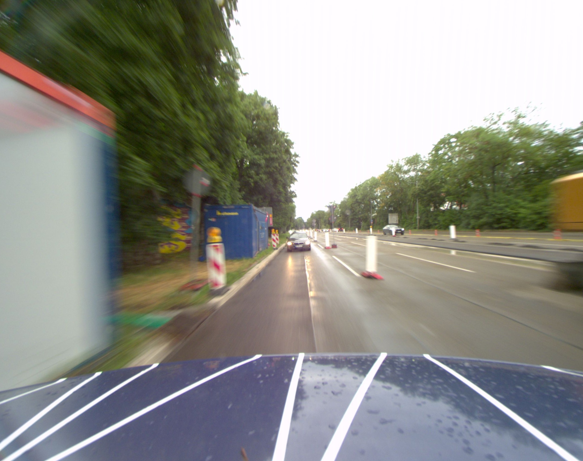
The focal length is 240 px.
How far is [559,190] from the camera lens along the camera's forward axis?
4672 mm

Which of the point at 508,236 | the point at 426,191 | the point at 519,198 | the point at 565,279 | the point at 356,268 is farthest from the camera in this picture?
the point at 426,191

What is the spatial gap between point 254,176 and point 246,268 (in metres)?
19.4

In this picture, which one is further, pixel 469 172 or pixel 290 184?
pixel 290 184

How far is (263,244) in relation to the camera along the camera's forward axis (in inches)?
616

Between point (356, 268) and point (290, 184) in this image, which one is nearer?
point (356, 268)

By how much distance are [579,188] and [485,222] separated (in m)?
32.8

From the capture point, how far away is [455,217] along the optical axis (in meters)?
38.3

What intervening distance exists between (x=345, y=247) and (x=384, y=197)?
4134 cm

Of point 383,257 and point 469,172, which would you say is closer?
point 383,257

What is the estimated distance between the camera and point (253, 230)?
42.0 ft

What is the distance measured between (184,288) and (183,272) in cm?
397

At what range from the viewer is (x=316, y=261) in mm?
12640

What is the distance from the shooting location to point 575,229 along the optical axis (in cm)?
450

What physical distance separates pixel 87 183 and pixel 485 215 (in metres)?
39.3

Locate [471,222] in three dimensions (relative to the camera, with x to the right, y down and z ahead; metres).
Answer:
(26.28, -1.10, 34.18)

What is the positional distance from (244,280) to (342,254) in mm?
8589

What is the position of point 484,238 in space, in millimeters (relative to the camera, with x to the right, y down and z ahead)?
(17848, 702, 21653)

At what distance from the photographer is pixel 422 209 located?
50.3m

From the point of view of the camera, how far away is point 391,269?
9.14 meters

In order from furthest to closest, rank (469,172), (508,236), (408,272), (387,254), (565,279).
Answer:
1. (469,172)
2. (508,236)
3. (387,254)
4. (408,272)
5. (565,279)

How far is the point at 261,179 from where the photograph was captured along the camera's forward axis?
93.6ft

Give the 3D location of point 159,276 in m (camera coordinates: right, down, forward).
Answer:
(-4.72, 1.64, 8.96)
